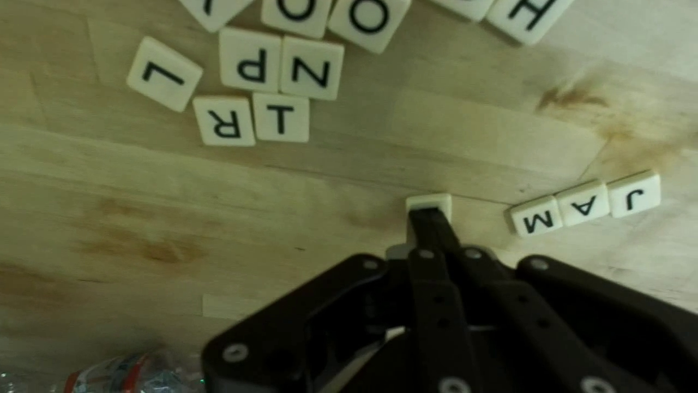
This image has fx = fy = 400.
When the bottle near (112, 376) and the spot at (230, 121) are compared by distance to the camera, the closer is the spot at (230, 121).
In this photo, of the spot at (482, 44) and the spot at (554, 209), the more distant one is the spot at (554, 209).
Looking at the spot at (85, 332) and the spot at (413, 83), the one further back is the spot at (85, 332).
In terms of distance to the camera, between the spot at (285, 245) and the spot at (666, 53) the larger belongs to the spot at (285, 245).
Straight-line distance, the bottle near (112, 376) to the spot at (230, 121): 17.2 cm.
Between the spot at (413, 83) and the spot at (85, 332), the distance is 24.5 cm.
